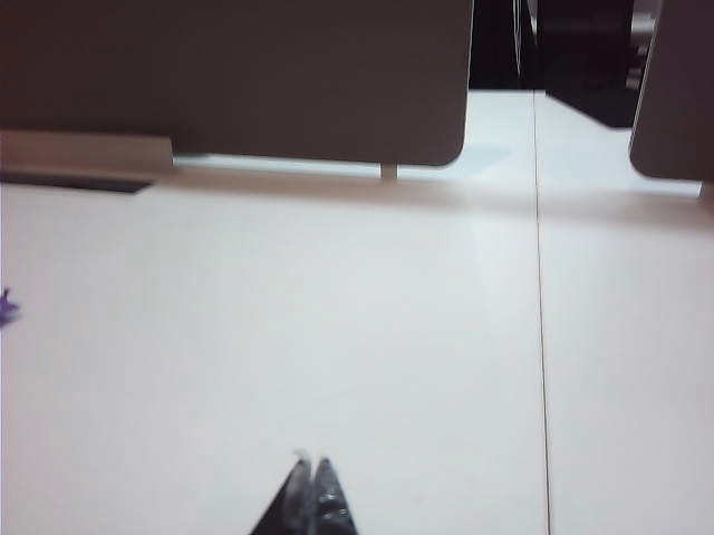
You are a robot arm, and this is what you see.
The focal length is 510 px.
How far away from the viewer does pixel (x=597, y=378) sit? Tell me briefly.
It's 346mm away.
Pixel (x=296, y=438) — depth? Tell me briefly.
It's 305mm away.
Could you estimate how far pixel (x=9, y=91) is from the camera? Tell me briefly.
It's 793mm away.
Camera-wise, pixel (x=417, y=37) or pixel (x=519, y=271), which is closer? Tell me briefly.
Pixel (x=519, y=271) is closer to the camera.
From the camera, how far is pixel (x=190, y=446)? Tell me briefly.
Depth: 301mm.
